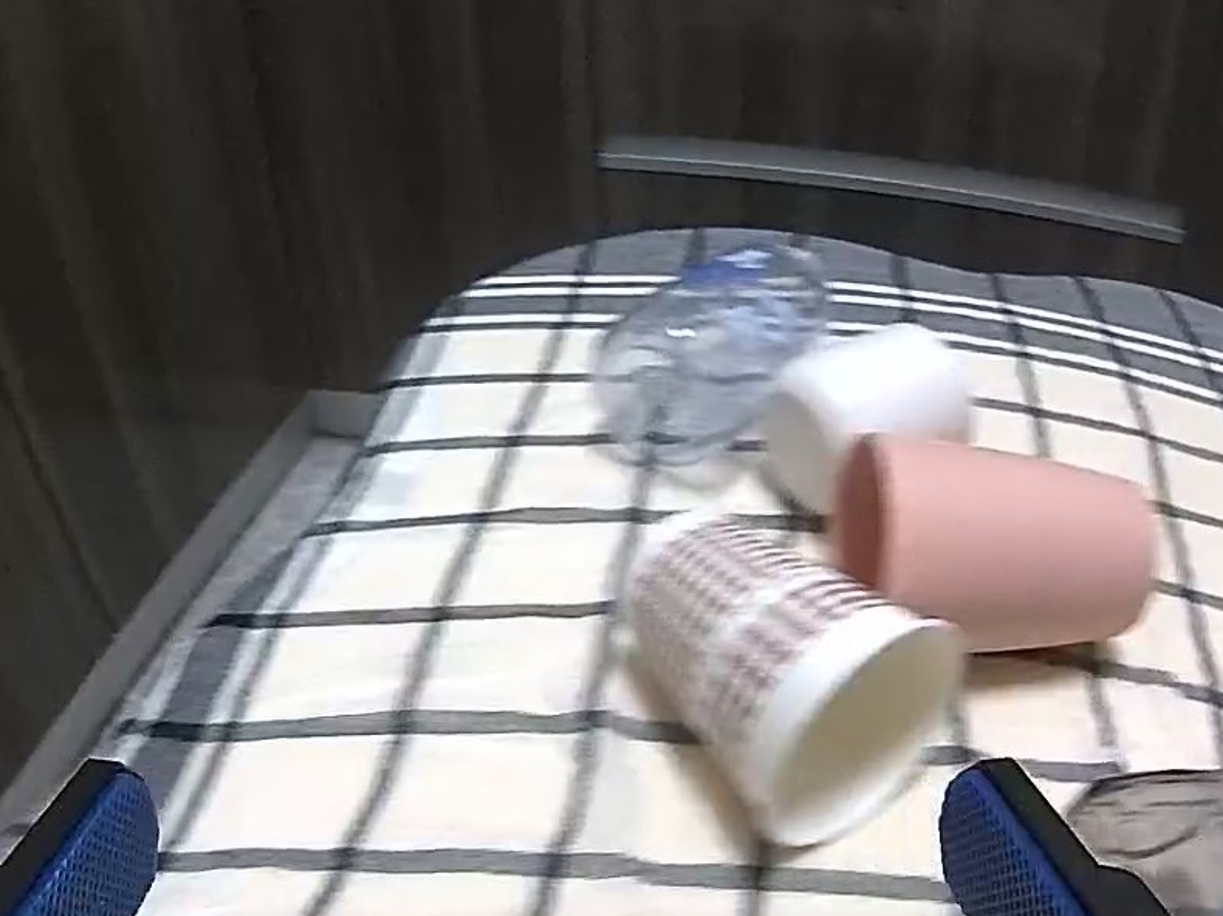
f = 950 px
Once the picture is rotated 180 degrees, which would have the larger top-origin y pixel value, the patterned paper cup located at (811,687) or the white cup located at (898,379)?
A: the patterned paper cup B: the white cup
Answer:
B: the white cup
Ranked by vertical place in the image, with rank 1 nearest the top edge, which of the patterned paper cup located at (811,687) or the white cup located at (898,379) has the higher-numbered rank?
A: the patterned paper cup B: the white cup
Answer:
A: the patterned paper cup
Which direction, right or left, would a camera pan that heads toward the pink cup located at (1036,554)?
A: right B: left
Answer:
A: right
Suppose the pink cup located at (1036,554) stays put and the patterned paper cup located at (811,687) gets nudged away from it. Seen from the camera, does the patterned paper cup located at (811,687) slide left or right?
A: right B: left
Answer:
B: left
In a depth map coloured red for near and blue for far, would the patterned paper cup located at (811,687) be bluer than the white cup located at (898,379)?
A: no B: yes
Answer:
A: no
Does the white cup located at (898,379) fall short of being as close to the camera as the patterned paper cup located at (811,687)?
A: no B: yes
Answer:
B: yes
